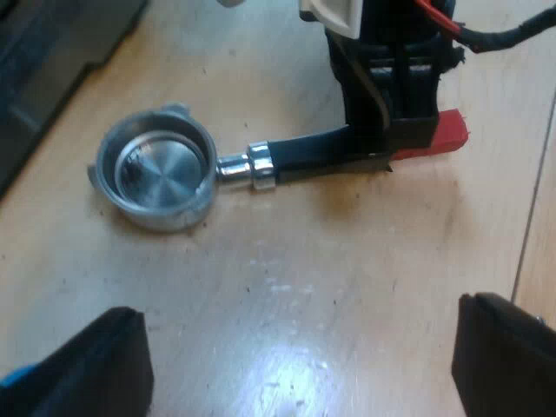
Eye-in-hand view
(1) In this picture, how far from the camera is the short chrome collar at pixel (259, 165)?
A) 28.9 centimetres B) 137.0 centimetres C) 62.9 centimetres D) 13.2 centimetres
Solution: A
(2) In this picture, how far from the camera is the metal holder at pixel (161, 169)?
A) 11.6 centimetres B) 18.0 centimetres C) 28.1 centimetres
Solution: C
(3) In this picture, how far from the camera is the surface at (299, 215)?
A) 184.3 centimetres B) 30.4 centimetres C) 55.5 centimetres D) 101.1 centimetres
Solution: B
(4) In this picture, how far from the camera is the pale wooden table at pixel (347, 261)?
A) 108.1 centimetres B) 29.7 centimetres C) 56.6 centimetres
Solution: B
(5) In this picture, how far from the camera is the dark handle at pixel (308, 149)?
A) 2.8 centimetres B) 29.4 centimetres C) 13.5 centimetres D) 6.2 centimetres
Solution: B
